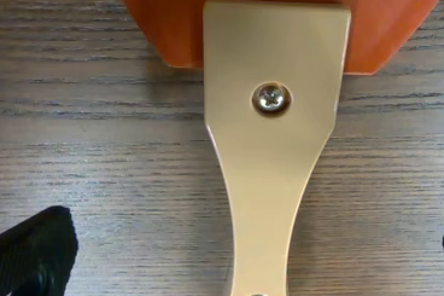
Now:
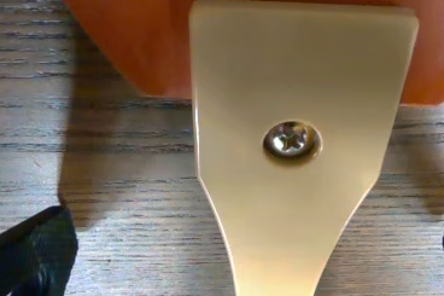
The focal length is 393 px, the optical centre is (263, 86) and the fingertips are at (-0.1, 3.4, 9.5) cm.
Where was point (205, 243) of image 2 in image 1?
[209, 198]
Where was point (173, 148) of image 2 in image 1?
[186, 115]
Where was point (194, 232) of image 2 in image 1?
[201, 188]
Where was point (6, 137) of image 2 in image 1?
[63, 106]
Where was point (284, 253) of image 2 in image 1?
[269, 188]
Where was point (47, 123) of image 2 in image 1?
[94, 96]
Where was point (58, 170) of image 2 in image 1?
[98, 134]
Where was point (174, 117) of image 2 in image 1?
[189, 90]
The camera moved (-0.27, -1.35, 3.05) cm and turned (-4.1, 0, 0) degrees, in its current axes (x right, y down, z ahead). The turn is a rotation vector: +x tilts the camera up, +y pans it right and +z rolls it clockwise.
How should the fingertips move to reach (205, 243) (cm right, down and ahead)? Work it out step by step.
In image 1: (209, 198)
Lens distortion: small
With the camera's turn undone = (209, 198) rotated by (4.1, 0, 0) degrees = (210, 168)
Parallax in y = 168 − 243 = -75 px
Pixels from centre = 168 − 86 = 82 px
Depth = (focal length × move down − pixels from centre × move ahead) / parallax = (393 × (-1.35) − 82 × 3.05) / (-75) = (-530.55 − 250.1) / (-75) = -780.65 / (-75) = 10.4 cm
Right of the camera = (x − centre x) × depth / focal length = (205 − 263) × 10.4 / 393 = -1.5 cm
Down from the camera = (y − centre y) × depth / focal length = (243 − 86) × 10.4 / 393 = 4.2 cm
From the fingertips = (right, down, depth) − fingertips = (-1.5, 4.2, 10.4) − (-0.1, 3.4, 9.5) = (-1.4, 0.8, 0.9) cm
Between the fingers? maybe
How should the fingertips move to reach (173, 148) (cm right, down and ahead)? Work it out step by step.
In image 1: (186, 115)
Lens distortion: small
With the camera's turn undone = (186, 115) rotated by (4.1, 0, 0) degrees = (186, 87)
Parallax in y = 87 − 148 = -61 px
Pixels from centre = 87 − 86 = 1 px
Depth = (focal length × move down − pixels from centre × move ahead) / parallax = (393 × (-1.35) − 1 × 3.05) / (-61) = (-530.55 − 3.05) / (-61) = -533.6 / (-61) = 8.7 cm
Right of the camera = (x − centre x) × depth / focal length = (173 − 263) × 8.7 / 393 = -2.0 cm
Down from the camera = (y − centre y) × depth / focal length = (148 − 86) × 8.7 / 393 = 1.4 cm
From the fingertips = (right, down, depth) − fingertips = (-2.0, 1.4, 8.7) − (-0.1, 3.4, 9.5) = (-1.9, -2.0, -0.8) cm
Between the fingers? no
